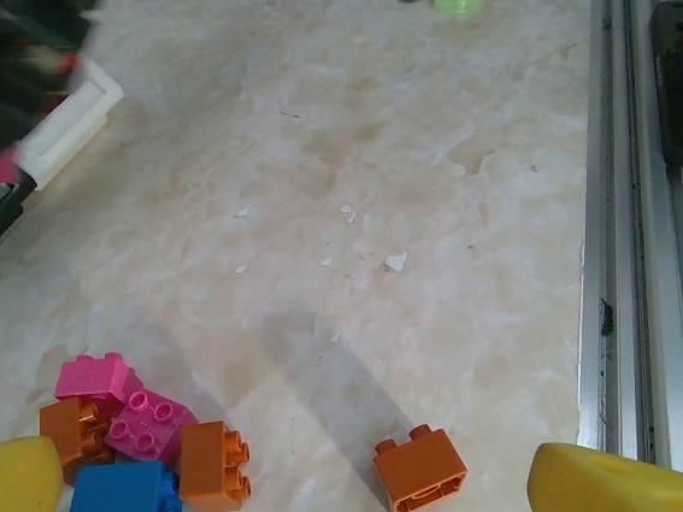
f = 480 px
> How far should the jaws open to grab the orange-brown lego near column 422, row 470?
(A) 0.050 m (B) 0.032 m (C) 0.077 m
(B) 0.032 m
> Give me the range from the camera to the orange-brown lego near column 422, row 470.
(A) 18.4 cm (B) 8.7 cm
(A) 18.4 cm
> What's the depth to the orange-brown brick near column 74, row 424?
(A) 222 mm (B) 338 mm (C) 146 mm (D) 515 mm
(A) 222 mm
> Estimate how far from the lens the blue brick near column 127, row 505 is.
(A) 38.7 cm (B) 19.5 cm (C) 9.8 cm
(B) 19.5 cm
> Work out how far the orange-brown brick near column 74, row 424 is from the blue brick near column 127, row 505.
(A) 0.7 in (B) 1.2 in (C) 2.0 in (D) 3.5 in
(C) 2.0 in
